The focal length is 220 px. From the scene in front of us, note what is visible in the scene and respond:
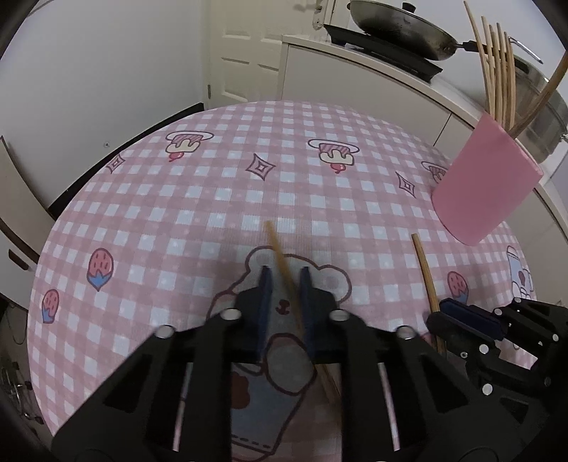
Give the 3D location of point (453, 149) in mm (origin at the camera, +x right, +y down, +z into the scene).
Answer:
(330, -138, 324)

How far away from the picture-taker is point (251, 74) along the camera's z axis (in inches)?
40.93

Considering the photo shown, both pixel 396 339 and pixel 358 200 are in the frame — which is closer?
pixel 396 339

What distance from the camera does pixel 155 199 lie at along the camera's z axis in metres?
0.15

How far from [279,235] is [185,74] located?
1555 mm

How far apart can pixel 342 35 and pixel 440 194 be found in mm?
414

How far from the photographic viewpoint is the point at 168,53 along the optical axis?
3.011 feet

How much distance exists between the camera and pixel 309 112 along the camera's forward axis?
254mm

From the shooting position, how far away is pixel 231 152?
190 millimetres

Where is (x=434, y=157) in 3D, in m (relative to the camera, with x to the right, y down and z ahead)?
(0.203, -0.085, 0.243)

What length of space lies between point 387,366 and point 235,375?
7.5cm

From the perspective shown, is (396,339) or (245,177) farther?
(245,177)

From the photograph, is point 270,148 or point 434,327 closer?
point 434,327

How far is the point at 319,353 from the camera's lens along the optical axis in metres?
0.07

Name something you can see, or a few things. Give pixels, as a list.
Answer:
- lidded pan (401,25)

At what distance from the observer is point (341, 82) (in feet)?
1.26

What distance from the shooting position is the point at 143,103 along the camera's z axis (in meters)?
1.03

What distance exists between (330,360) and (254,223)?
0.334 feet
